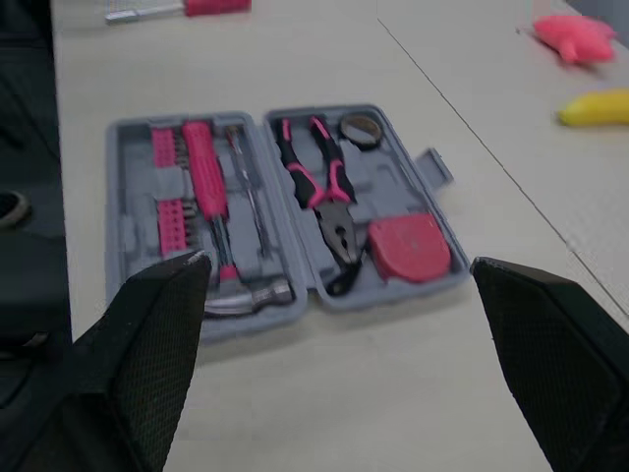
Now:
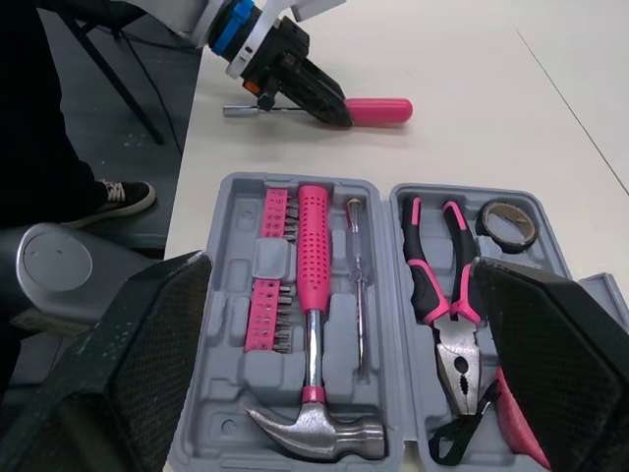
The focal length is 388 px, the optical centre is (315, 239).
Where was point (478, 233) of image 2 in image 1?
[338, 139]
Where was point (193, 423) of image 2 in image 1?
hidden
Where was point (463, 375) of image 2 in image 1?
[343, 237]
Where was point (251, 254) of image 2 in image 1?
[149, 184]
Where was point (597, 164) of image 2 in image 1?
[423, 81]
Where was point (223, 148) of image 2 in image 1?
[100, 106]
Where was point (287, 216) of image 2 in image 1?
[176, 150]
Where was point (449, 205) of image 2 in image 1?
[313, 122]
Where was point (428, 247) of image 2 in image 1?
[301, 155]
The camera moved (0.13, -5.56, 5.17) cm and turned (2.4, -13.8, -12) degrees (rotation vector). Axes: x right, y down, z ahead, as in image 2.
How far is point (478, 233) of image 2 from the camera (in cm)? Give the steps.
In image 1: (338, 139)
Lens distortion: small
With the camera's turn undone = (338, 139) rotated by (-2.4, 13.8, 12) degrees = (454, 169)
Shift in y = 169 - 233 = -64 px
Pixels from centre = 169 - 239 = -70 px
Depth = (focal length · move down - pixels from centre · move ahead) / shift = (388 · (-5.56) - (-70) · 5.17) / (-64) = (-2157.28 - (-361.9)) / (-64) = -1795.38 / (-64) = 28.1 cm
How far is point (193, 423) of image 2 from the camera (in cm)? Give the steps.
In image 1: hidden, so can't triangulate
Depth by eye ≈ 19.7 cm
